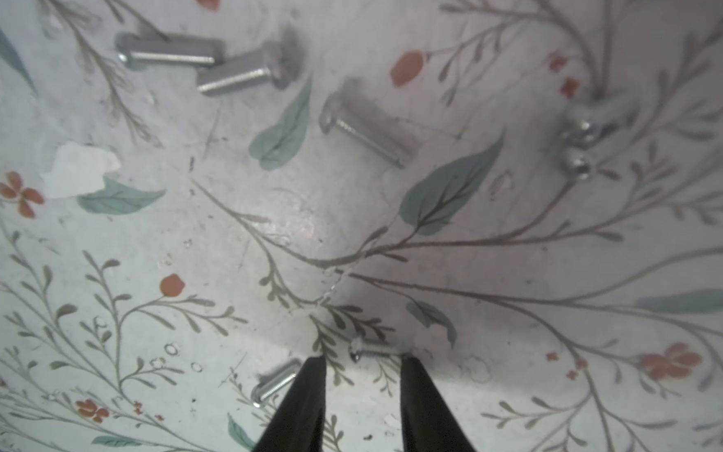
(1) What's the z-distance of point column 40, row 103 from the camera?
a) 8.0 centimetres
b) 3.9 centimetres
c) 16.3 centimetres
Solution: a
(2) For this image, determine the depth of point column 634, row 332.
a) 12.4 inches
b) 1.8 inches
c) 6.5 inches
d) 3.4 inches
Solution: d
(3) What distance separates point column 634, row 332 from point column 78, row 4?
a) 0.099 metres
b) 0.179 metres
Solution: b
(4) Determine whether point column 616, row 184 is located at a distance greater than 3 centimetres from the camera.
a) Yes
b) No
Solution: a
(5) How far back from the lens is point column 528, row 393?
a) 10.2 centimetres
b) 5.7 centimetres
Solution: a
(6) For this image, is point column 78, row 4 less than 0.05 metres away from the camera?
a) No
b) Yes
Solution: a
